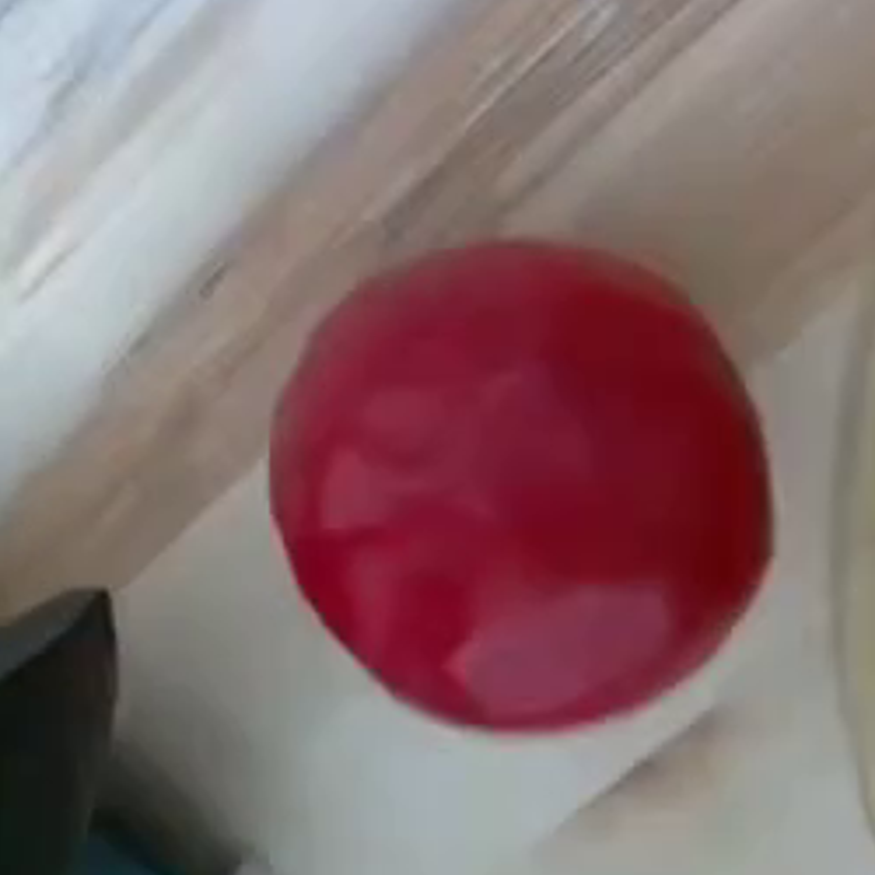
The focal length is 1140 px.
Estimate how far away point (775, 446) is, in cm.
19.0
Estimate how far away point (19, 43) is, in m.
0.172
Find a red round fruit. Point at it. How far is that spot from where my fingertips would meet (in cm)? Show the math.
Where the fingertips would meet: pixel (525, 640), depth ≈ 11.0 cm
Red round fruit: pixel (523, 484), depth ≈ 13.6 cm
Ahead = object depth - fingertip depth = 13.6 - 11.0 = 2.6 cm
Right of the fingertips ≈ 0.2 cm
Down from the fingertips ≈ -1.4 cm
Straight-line distance = √(ahead² + right² + down²) = √(2.6² + 0.2² + (-1.4)²) = 3.0 cm
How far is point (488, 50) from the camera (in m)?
0.170
